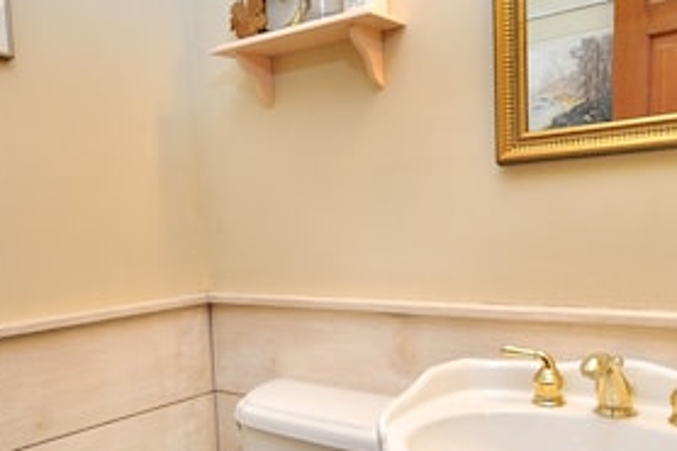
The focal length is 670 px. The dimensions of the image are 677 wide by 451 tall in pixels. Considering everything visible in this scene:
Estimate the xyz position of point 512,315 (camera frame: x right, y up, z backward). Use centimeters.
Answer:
(31, -17, -123)

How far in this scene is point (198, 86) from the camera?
5.51 feet

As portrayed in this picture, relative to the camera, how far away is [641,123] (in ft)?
3.70

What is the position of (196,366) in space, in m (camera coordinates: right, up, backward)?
(-0.36, -0.36, -1.62)

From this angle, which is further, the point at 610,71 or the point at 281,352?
the point at 281,352

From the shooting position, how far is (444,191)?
1333mm

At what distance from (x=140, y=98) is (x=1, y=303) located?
0.57 metres

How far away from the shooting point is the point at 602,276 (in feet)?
3.84

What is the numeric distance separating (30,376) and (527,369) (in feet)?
3.14

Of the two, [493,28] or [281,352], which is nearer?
[493,28]

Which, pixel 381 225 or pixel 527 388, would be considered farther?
pixel 381 225

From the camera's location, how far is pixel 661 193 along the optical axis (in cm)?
112

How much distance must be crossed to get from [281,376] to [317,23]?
2.52 ft

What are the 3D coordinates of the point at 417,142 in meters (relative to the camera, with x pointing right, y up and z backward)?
(0.15, 0.15, -1.36)

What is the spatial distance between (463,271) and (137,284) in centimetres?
74

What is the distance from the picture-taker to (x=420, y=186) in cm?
136

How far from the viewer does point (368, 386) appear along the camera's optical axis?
141 cm

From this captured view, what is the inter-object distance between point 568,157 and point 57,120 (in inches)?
39.3

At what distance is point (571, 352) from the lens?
1.19 meters

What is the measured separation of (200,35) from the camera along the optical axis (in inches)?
65.9

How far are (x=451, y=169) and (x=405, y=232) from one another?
6.2 inches
